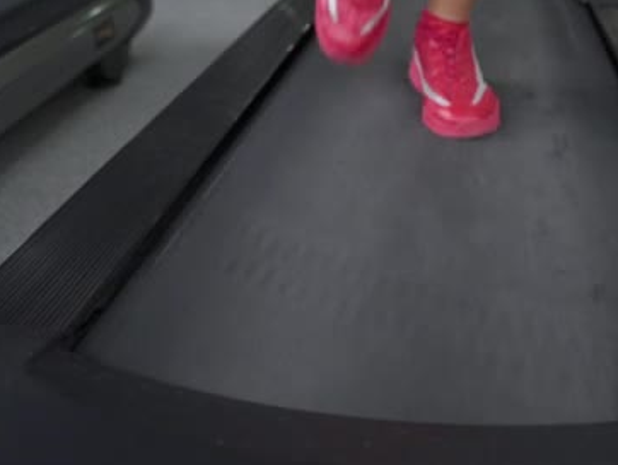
How wide is the pink sneaker at 451,81 where the fingers would close on it? A rough figure will do.
Around 0.08 m, I'd say.
The pink sneaker at 451,81 — depth? A rough figure will do.
Depth: 1.17 m.
What is the distance between the camera and the sneaker sole at 453,125? A rough figure will do.
Approximately 1.17 m.
